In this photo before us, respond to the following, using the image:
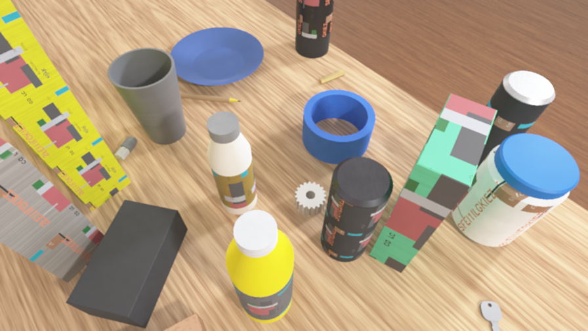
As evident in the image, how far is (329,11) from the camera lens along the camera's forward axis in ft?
1.788

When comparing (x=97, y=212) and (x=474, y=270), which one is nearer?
(x=474, y=270)

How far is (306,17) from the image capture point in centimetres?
54.7

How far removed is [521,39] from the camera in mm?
1955

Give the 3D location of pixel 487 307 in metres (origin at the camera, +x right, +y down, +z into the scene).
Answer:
(0.203, 0.148, 0.364)

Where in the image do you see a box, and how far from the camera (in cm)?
(435, 180), 25.4 cm

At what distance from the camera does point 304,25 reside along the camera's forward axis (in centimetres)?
56.0

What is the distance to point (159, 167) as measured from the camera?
0.465 m

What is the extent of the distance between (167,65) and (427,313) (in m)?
0.421

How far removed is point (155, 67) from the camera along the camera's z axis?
0.452m

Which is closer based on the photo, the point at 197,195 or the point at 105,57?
the point at 197,195

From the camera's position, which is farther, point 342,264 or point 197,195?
point 197,195

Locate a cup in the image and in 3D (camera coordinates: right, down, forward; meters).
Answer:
[153, 98], at (-0.165, -0.079, 0.409)

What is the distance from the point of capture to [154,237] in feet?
1.163

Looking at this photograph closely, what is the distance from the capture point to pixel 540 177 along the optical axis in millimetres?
318

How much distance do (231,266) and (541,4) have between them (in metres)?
2.714

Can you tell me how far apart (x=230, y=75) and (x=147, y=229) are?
30.3 cm

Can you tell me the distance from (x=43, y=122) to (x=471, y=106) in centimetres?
37.8

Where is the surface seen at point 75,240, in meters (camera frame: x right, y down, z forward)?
(-0.223, 0.077, 0.355)

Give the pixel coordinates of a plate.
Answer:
(217, 56)

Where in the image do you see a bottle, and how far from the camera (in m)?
(231, 163), 0.343 m
